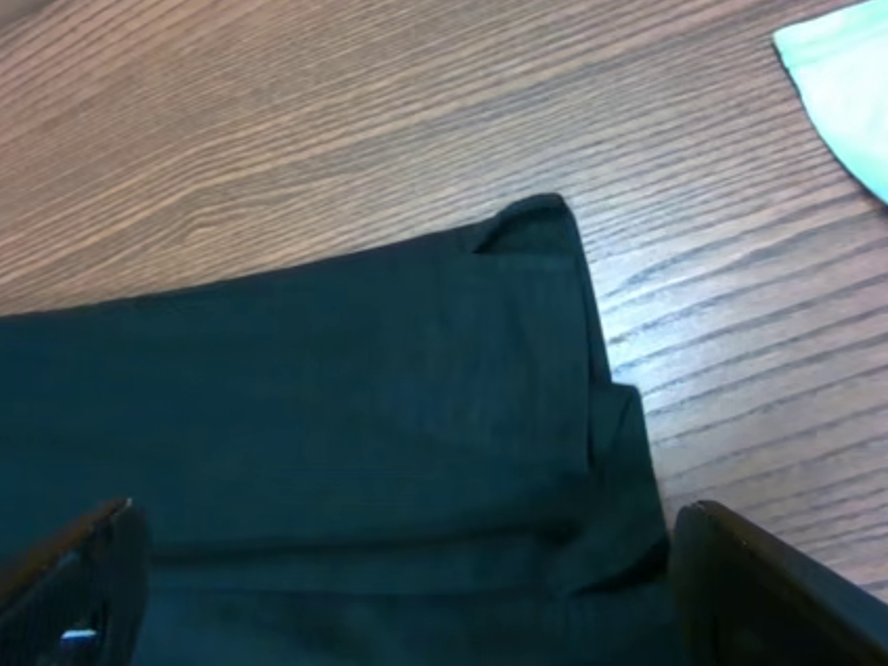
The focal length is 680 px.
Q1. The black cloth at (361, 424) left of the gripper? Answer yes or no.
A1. Yes

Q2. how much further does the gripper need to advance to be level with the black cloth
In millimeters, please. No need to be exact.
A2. Around 165 mm

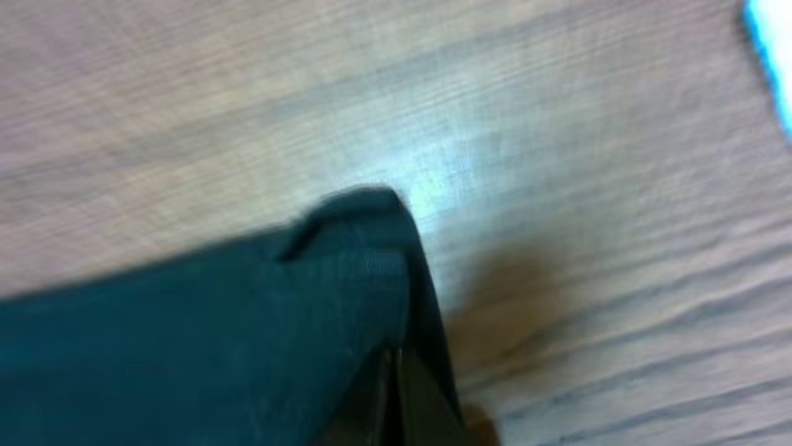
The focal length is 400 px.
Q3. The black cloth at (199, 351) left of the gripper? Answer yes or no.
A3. Yes

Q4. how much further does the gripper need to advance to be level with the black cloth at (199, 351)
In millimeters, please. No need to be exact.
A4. Around 30 mm

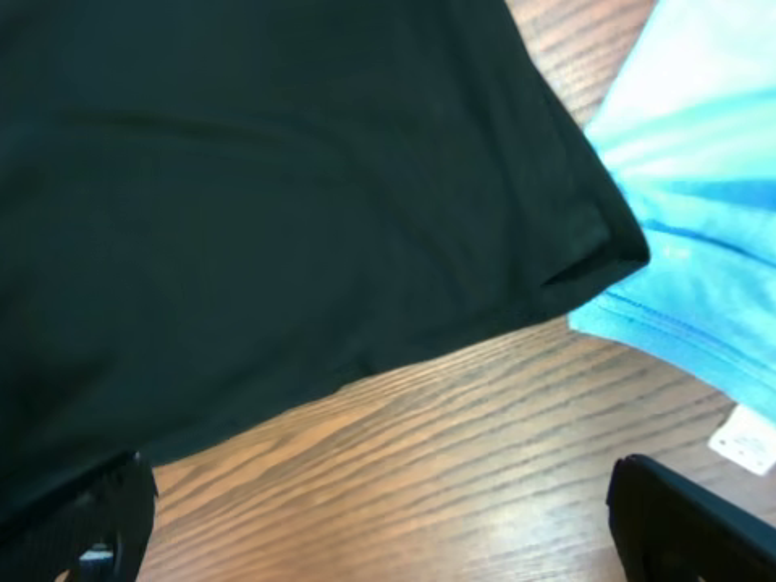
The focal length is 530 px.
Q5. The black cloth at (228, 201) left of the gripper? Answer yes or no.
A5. Yes

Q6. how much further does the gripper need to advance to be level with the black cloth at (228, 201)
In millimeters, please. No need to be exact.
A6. Around 240 mm

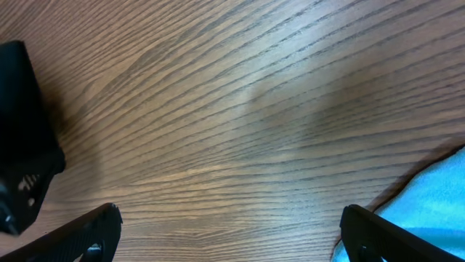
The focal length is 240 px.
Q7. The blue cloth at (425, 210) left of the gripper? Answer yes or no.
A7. No

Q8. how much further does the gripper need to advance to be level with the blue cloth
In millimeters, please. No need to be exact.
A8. Around 59 mm

